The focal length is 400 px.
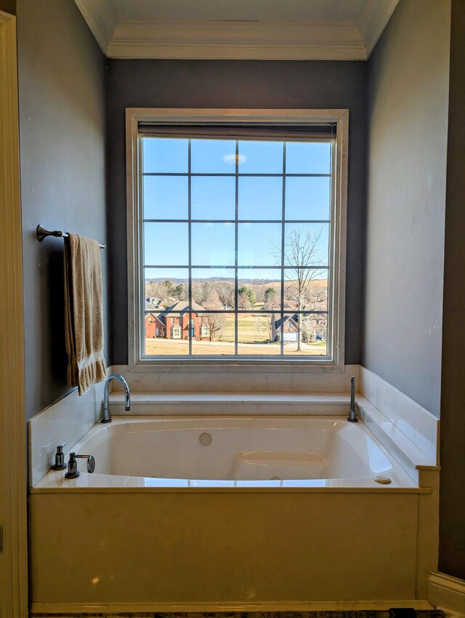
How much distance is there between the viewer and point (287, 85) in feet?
7.79

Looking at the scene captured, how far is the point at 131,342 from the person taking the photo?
2488mm

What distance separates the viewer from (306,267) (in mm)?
2549

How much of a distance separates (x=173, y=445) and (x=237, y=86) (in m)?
2.10

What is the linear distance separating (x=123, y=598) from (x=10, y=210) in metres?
1.54

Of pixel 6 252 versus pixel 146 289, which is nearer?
pixel 6 252

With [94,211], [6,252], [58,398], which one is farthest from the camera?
[94,211]

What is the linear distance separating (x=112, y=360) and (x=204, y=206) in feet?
3.69

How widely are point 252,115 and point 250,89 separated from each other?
16 cm

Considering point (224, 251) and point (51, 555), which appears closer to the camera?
point (51, 555)

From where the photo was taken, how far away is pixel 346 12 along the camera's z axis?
85.7 inches

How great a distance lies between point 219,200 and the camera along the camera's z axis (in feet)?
8.34

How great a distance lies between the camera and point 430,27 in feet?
5.19

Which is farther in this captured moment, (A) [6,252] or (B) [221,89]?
(B) [221,89]

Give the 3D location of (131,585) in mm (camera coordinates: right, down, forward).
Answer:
(-398, 1084, 1567)

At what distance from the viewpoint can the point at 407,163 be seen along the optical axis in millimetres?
1802

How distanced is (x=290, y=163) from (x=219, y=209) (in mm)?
528

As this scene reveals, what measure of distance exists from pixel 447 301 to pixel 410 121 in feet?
2.81

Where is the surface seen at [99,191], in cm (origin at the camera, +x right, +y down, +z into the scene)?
(-76, -67, 228)

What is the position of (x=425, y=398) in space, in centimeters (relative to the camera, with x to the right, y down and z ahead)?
(78, 36, 161)

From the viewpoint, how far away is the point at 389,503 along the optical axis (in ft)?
5.14

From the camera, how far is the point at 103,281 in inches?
92.1

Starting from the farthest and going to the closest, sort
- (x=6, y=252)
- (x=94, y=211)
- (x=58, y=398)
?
(x=94, y=211)
(x=58, y=398)
(x=6, y=252)
